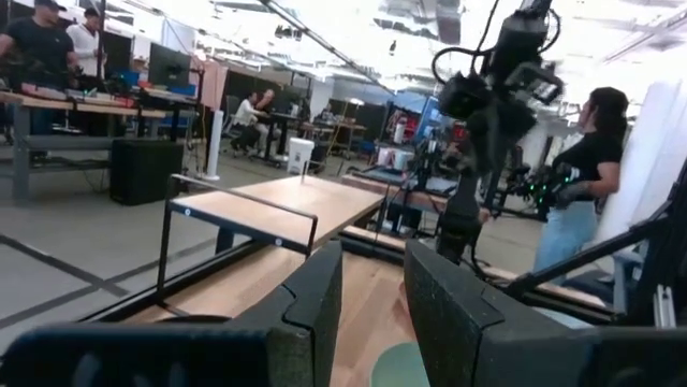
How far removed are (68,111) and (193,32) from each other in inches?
84.57

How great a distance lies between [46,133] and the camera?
9.684 feet

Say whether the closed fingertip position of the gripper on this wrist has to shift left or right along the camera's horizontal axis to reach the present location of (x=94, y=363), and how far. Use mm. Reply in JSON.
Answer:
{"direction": "left", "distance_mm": 36}

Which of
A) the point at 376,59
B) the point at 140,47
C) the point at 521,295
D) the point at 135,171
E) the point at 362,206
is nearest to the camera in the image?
the point at 362,206

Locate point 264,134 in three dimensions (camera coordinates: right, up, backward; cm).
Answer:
(-122.9, 92.7, -526.3)

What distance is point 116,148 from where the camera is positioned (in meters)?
3.199

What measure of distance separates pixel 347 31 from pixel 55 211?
12.976 feet

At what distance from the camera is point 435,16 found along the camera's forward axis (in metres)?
4.435

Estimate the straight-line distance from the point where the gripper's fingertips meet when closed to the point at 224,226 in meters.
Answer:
0.341

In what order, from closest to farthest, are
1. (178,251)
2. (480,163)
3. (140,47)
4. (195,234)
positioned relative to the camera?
1. (480,163)
2. (178,251)
3. (195,234)
4. (140,47)

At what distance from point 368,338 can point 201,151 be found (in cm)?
479.3

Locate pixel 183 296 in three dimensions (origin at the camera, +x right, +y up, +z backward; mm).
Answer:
(-235, -144, -499)

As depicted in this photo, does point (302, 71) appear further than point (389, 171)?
Yes

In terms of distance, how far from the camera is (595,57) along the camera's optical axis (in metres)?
4.200

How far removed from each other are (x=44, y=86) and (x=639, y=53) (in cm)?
610.9

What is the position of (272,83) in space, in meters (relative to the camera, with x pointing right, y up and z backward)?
(-1.072, 1.640, -5.046)

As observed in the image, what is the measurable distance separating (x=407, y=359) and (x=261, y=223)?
0.245 meters

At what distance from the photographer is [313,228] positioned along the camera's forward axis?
37.6 centimetres

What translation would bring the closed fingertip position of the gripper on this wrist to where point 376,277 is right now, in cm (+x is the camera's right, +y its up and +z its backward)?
(5.0, -14.3, -58.3)

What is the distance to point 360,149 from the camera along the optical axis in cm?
500.7

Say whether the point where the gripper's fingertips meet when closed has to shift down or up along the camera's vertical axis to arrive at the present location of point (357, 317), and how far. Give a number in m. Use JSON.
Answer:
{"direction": "down", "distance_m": 0.168}

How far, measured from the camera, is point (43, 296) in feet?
5.771

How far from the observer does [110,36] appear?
11.308 feet

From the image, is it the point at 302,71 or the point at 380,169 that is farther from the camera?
the point at 302,71

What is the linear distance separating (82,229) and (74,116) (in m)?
1.262

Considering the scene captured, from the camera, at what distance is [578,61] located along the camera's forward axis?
4254mm

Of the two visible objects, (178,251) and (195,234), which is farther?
(195,234)
